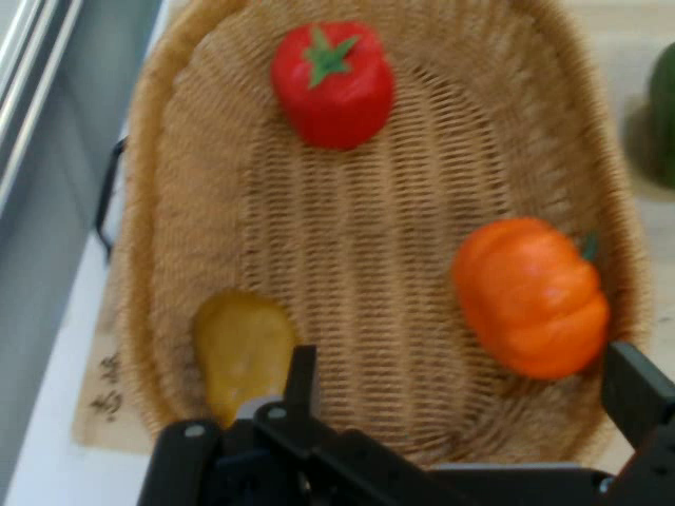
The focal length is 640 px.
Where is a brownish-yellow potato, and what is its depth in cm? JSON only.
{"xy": [245, 332], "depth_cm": 33.6}
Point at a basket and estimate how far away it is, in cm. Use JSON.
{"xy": [498, 132], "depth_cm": 41.3}
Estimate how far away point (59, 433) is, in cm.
39.9
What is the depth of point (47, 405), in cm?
40.9
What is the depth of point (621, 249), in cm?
31.0
